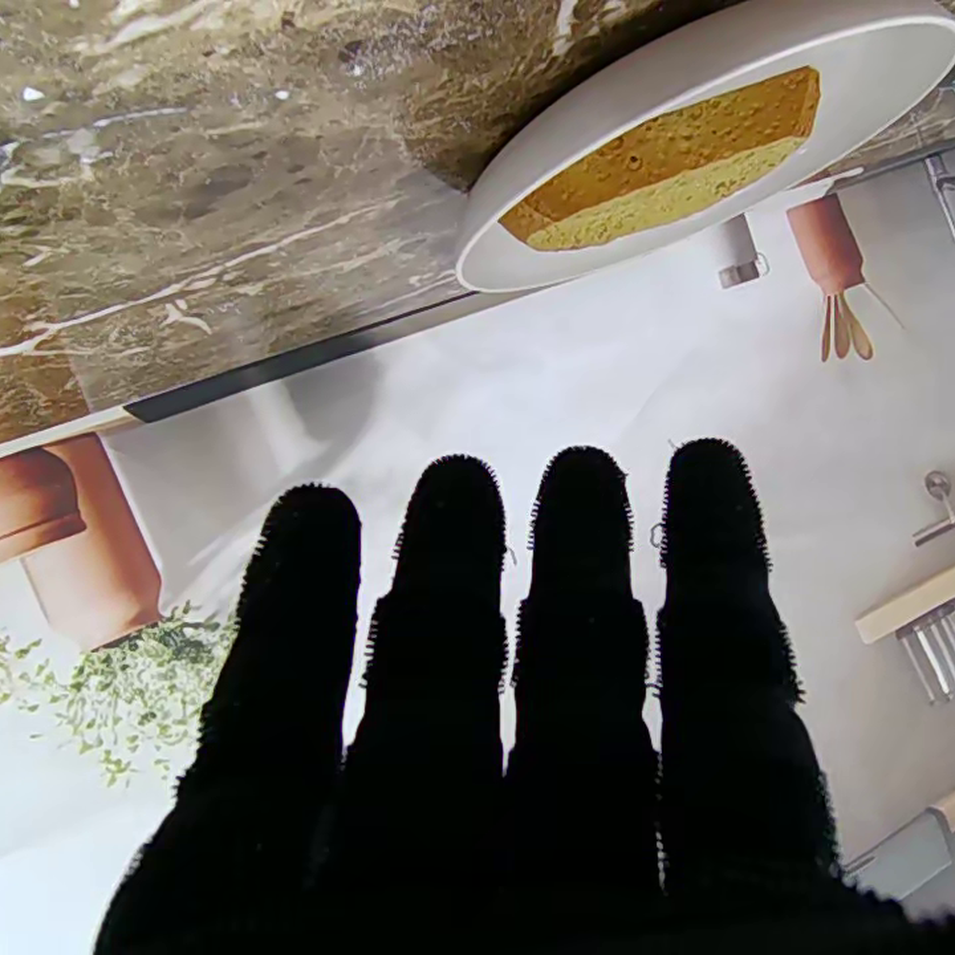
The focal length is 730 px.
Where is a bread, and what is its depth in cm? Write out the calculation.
Pixel: (702, 150)
Opposite edges: (506, 230), (816, 111)
Size in pixels = √((816 − 506)² + (230 − 111)²) = 332 px
Physical size ≈ 16.5 cm
Distance from the camera = focal length × physical size / size in pixels = 730 × 16.5 / 332 = 36.3 cm
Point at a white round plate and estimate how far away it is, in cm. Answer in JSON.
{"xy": [714, 48], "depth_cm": 24.8}
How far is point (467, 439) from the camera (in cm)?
67.2
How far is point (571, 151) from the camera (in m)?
0.259
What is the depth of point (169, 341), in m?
0.410
